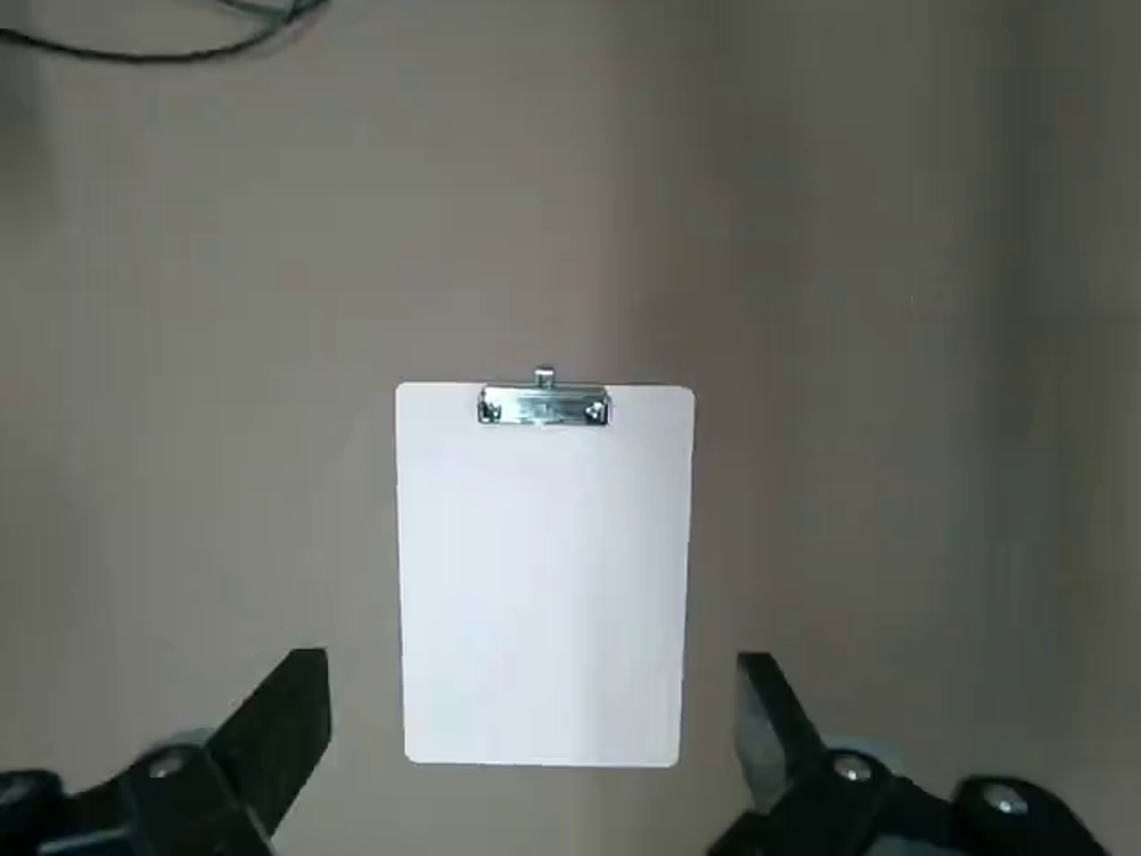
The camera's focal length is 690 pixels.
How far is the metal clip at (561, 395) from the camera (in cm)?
51.2
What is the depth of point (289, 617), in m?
0.542
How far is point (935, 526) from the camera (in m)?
0.529
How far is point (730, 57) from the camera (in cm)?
48.2
